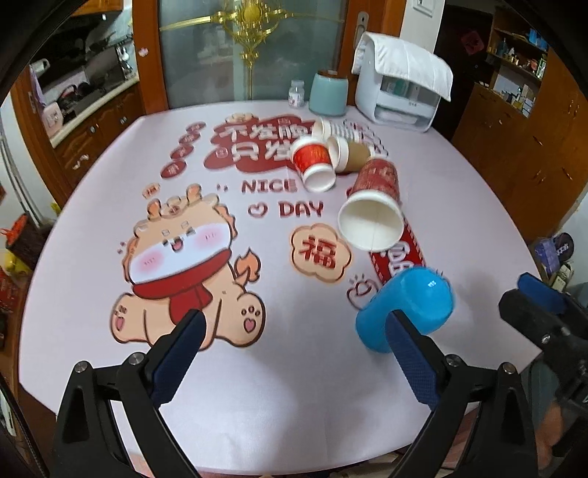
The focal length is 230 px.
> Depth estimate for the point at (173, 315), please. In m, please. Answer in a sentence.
The distance from the camera to the point at (173, 315) is 0.237 meters.
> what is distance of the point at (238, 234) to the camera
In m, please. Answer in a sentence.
Relative to the camera, the point at (238, 234) sits at a depth of 0.312 meters.
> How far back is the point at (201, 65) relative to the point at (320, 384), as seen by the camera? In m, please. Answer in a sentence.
The point at (201, 65) is farther from the camera than the point at (320, 384) by 0.326 meters.
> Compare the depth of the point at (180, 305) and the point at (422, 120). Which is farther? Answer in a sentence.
Of the point at (180, 305) and the point at (422, 120), the one with the larger depth is the point at (422, 120).
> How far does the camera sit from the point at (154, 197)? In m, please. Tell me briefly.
The depth of the point at (154, 197) is 0.347 meters.
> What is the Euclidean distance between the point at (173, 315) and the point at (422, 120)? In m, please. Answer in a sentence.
In the real scene, the point at (173, 315) and the point at (422, 120) are separated by 0.860 meters, point to point.
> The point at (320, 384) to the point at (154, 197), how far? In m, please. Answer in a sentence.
Measured point to point, the point at (320, 384) and the point at (154, 197) are 0.391 meters apart.
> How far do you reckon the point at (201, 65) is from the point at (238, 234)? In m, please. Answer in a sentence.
The straight-line distance between the point at (201, 65) and the point at (238, 234) is 0.689 meters.
